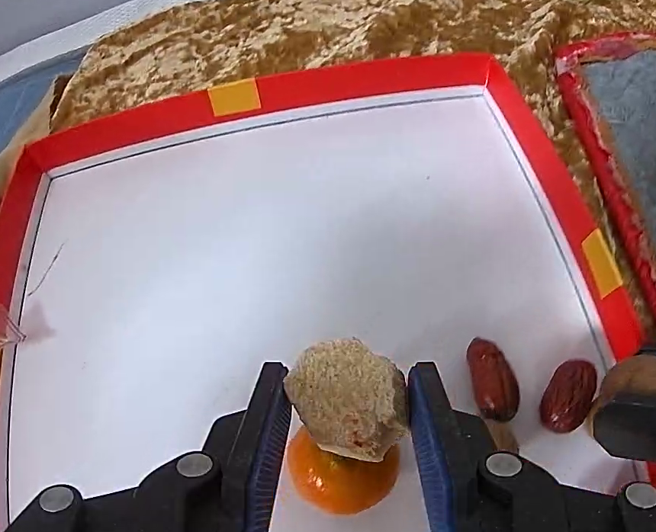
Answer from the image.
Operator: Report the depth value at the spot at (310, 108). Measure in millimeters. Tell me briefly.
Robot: About 232 millimetres.
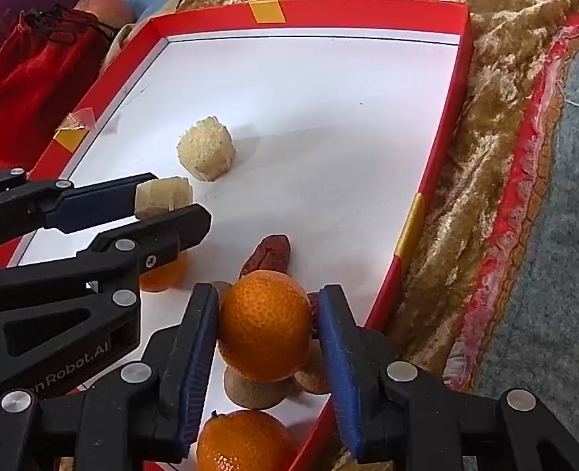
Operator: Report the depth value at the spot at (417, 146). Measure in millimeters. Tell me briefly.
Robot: About 176 millimetres.
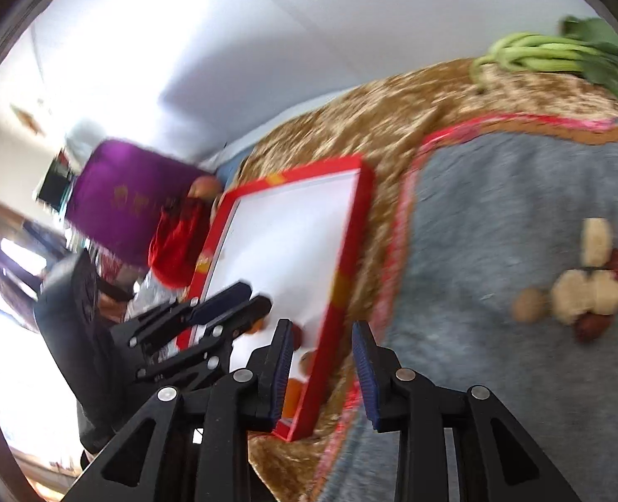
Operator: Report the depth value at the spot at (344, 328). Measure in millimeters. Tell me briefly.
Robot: About 199 millimetres.
